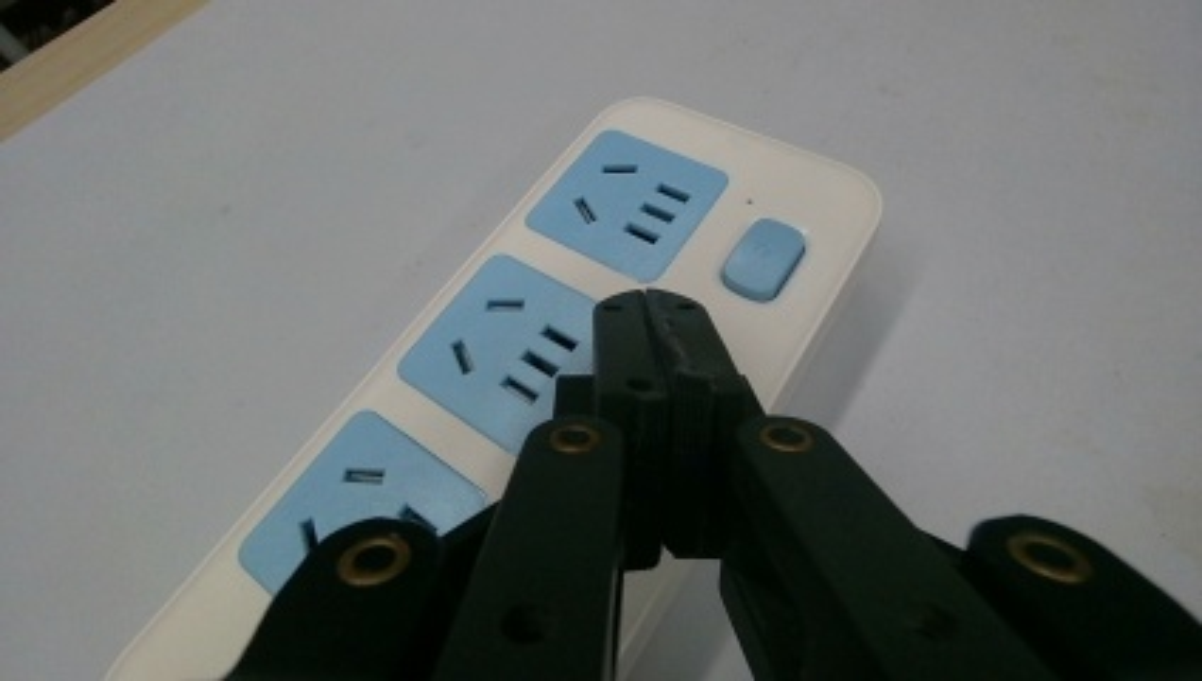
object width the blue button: 1.2 cm
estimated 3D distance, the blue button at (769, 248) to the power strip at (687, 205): 2.1 cm
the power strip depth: 13.3 cm
